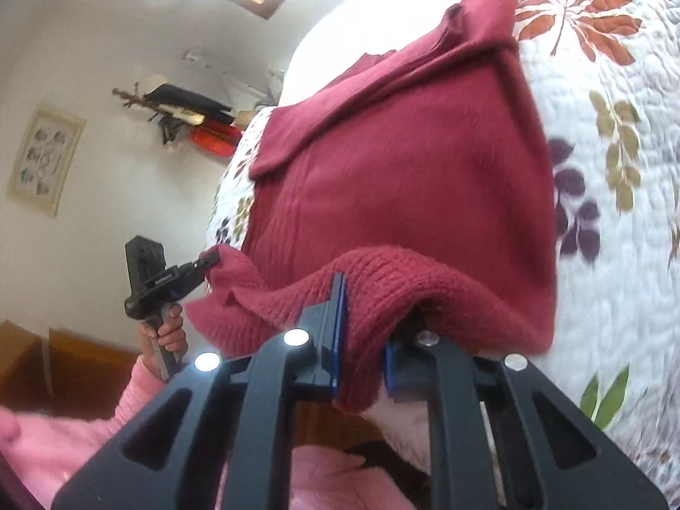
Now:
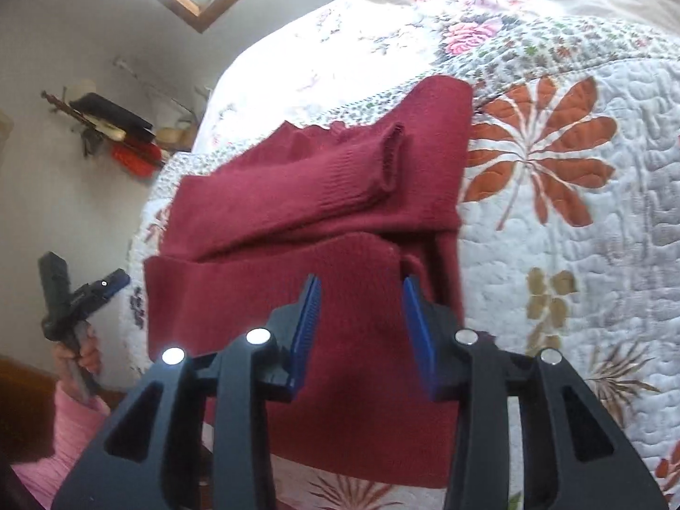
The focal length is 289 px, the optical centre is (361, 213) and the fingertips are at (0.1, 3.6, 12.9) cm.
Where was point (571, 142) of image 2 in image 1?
[601, 6]
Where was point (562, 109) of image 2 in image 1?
out of view
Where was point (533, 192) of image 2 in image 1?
[577, 38]
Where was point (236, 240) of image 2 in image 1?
[330, 114]
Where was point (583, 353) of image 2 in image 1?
[665, 190]
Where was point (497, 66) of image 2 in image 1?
out of view
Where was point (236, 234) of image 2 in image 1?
[331, 109]
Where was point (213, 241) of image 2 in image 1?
[308, 128]
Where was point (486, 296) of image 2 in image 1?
[555, 105]
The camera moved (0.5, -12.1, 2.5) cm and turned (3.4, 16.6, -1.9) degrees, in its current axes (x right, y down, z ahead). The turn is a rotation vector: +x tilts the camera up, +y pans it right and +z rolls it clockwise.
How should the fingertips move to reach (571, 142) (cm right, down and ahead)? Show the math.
Match in image 1: (601, 6)
Lens distortion: too large to triangulate
Estimated depth ~ 19.4 cm
Right of the camera ~ 17.9 cm
Down from the camera ~ -6.1 cm
Offset = (right, down, depth) - fingertips = (17.9, -6.1, 19.4) - (0.1, 3.6, 12.9) = (17.8, -9.7, 6.5) cm
Between the fingers? no
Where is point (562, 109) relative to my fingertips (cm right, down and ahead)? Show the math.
Match in image 1: out of view, so can't triangulate
Estimated depth ~ 20.0 cm
Right of the camera ~ 17.9 cm
Down from the camera ~ -9.4 cm
Offset = (right, down, depth) - fingertips = (17.9, -9.4, 20.0) - (0.1, 3.6, 12.9) = (17.8, -13.0, 7.1) cm
Between the fingers? no
